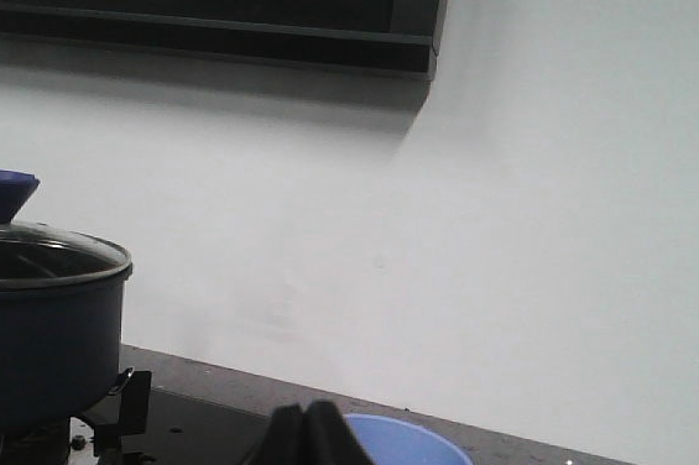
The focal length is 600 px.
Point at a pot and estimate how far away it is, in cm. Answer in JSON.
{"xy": [15, 302], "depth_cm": 31.1}
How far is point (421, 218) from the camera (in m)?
0.563
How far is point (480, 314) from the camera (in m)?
0.564
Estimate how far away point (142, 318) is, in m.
0.670
